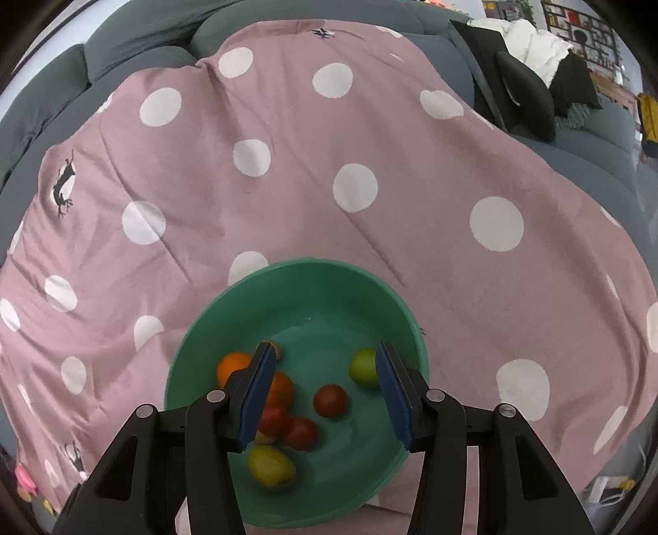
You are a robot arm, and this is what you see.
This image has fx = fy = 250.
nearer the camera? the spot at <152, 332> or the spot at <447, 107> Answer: The spot at <447, 107>.
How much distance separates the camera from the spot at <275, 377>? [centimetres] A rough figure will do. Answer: 20 centimeters.
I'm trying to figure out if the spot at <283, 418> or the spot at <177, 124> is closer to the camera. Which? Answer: The spot at <283, 418>.
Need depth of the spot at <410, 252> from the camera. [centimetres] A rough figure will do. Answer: 30 centimeters.
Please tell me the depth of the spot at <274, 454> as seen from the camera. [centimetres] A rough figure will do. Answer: 16 centimeters.
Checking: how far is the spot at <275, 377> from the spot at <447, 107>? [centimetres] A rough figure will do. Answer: 39 centimeters.
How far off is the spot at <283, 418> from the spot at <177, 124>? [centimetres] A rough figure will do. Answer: 39 centimeters.
